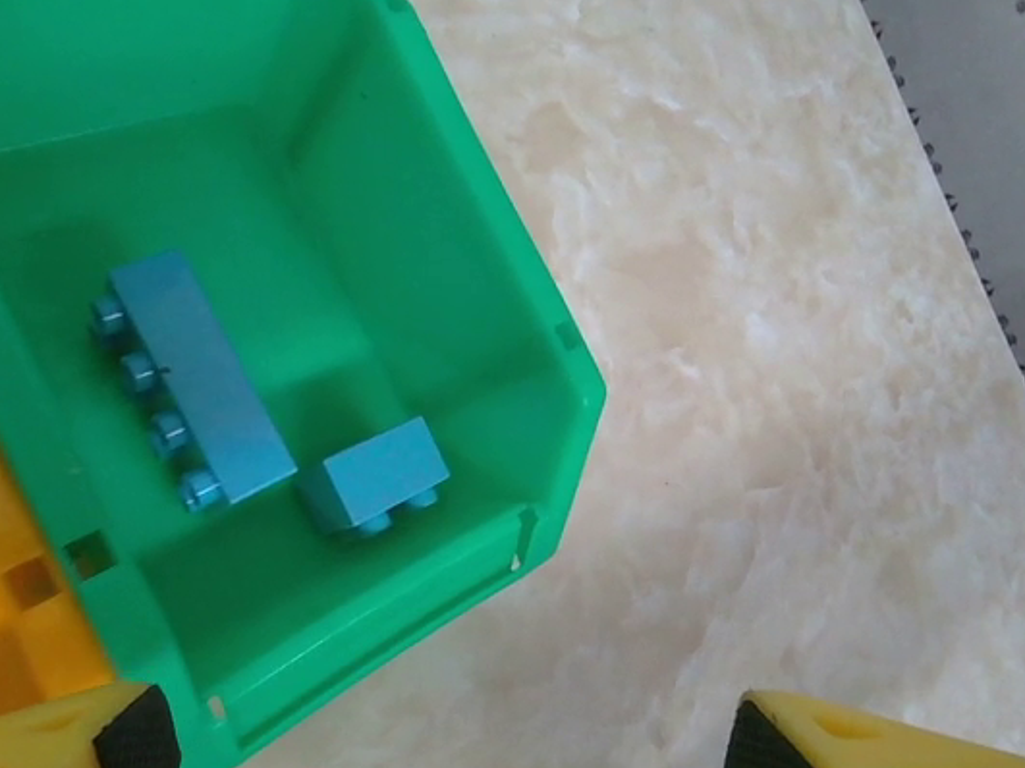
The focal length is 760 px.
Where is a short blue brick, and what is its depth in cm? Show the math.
Pixel: (381, 477)
Edge pixels: (315, 512), (439, 450)
Size in the image = √((439 - 315)² + (512 - 450)²) = 139 px
Real size ≈ 3.8 cm
Distance = focal length · real size / size in the image = 760 · 3.8 / 139 = 20.8 cm
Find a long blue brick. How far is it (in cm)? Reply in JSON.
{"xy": [195, 375], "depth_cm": 18.6}
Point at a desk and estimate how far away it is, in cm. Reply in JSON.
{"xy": [746, 365], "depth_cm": 32.2}
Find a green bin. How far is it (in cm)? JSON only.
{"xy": [419, 211], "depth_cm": 19.7}
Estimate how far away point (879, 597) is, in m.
0.33
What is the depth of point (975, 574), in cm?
36.8
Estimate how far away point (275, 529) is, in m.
0.22
